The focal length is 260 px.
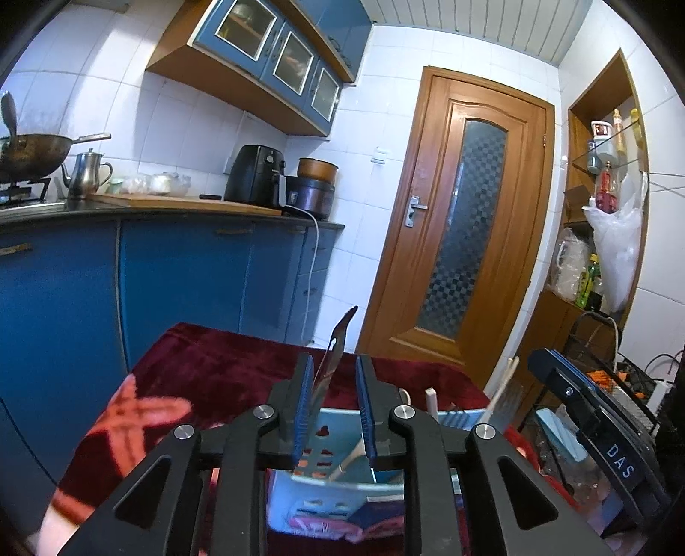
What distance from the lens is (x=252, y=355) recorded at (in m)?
0.397

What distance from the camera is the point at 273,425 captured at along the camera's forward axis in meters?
0.074

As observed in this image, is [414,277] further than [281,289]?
Yes

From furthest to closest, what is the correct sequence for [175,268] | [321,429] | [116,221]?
[175,268]
[116,221]
[321,429]

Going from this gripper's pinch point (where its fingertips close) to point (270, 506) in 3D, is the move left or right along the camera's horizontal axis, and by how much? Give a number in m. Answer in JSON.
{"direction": "left", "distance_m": 0.047}

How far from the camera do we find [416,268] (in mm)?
1423

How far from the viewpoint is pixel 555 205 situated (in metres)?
1.040

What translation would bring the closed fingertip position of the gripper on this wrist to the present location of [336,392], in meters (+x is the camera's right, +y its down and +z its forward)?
(0.000, 0.110, 0.234)

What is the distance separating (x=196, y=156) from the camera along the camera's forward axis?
975 millimetres

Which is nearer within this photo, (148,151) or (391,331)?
(148,151)

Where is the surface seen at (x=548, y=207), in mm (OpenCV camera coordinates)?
(1182, -478, 1068)

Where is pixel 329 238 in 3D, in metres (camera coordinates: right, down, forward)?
(-0.043, -0.306, 1.459)

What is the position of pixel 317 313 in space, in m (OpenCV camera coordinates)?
(-0.121, 0.129, 1.654)

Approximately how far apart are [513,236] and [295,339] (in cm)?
134.7

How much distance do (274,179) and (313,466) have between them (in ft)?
3.650

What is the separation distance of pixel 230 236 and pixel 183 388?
0.552 m

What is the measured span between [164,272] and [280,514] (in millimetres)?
594

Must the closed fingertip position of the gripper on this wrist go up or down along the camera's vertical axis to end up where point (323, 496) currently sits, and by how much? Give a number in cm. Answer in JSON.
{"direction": "down", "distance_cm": 8.1}

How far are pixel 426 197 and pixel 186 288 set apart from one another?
1245mm

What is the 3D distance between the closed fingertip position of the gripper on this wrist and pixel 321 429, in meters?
0.084

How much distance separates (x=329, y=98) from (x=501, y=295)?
150.8 centimetres

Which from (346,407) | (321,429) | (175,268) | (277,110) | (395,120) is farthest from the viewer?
(395,120)

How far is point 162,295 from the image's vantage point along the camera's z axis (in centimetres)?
55.6

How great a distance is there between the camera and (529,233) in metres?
1.144

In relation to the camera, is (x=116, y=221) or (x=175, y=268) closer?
(x=116, y=221)

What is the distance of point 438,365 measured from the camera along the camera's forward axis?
0.508m

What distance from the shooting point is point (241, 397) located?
0.301 m
